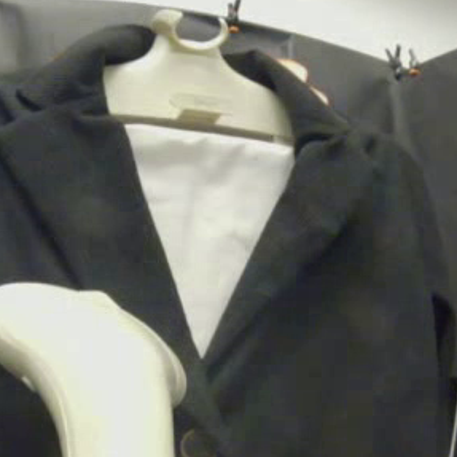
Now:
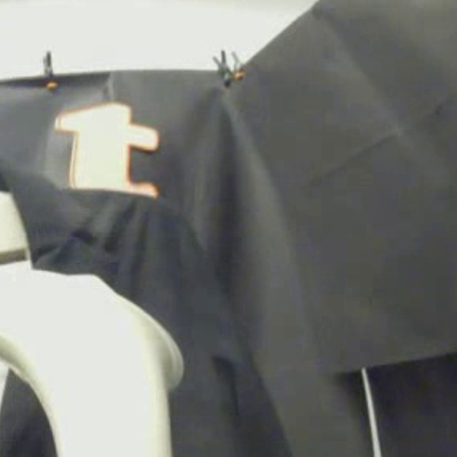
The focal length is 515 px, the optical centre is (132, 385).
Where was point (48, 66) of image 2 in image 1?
[234, 11]
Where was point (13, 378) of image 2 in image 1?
[267, 249]
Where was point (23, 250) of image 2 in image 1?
[274, 135]
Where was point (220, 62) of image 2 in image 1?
[393, 56]
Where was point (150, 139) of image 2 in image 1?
hidden
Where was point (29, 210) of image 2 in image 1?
[293, 99]
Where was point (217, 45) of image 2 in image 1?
[394, 40]
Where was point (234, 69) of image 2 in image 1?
[408, 65]
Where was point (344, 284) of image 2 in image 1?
out of view
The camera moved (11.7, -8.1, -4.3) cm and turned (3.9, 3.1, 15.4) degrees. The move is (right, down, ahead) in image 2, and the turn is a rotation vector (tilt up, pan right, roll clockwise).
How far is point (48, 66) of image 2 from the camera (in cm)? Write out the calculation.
Match in image 1: (234, 11)
Lens distortion: too large to triangulate
Depth by eye ≈ 87.4 cm
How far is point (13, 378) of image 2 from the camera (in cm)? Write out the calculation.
Match in image 1: (267, 249)
Lens distortion: too large to triangulate
Depth by eye ≈ 33.3 cm
